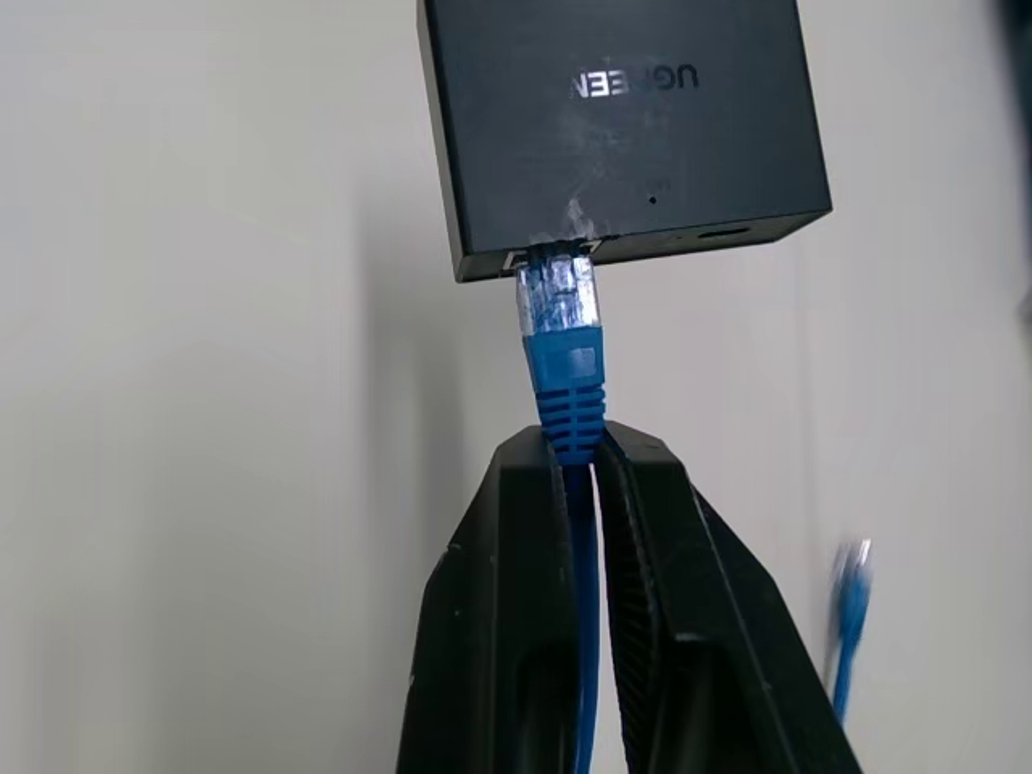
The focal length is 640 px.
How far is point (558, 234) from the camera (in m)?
0.088
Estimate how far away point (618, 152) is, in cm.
9.0
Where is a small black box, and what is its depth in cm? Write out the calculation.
Position in the image: (632, 129)
Endpoints: (437, 142), (809, 93)
Apparent size = sqrt((809 - 437)^2 + (142 - 93)^2) = 375 px
Physical size: about 5.7 cm
Depth = focal length * physical size / apparent size = 640 * 5.7 / 375 = 9.7 cm
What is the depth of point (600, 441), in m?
0.093
